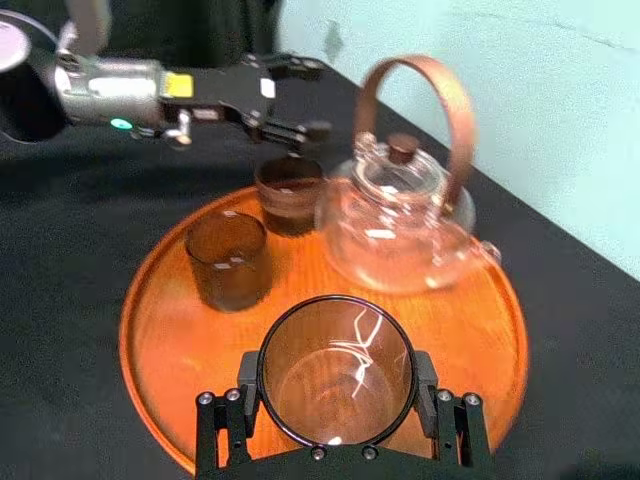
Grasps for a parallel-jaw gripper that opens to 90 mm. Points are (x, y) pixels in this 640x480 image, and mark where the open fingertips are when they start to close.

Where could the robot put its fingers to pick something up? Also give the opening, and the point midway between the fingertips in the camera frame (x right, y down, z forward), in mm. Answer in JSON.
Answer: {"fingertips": [[178, 273], [280, 253]], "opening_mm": 88, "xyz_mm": [-80, 15, 342]}

